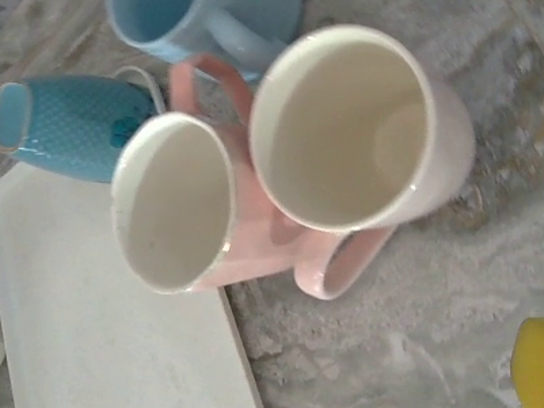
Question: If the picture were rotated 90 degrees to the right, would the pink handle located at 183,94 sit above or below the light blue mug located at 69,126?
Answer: below

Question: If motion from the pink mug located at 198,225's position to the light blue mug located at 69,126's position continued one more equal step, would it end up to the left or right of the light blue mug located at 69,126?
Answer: left

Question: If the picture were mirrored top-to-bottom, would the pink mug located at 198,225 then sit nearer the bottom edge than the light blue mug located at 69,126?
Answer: no

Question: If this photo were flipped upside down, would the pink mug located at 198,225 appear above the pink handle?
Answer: yes

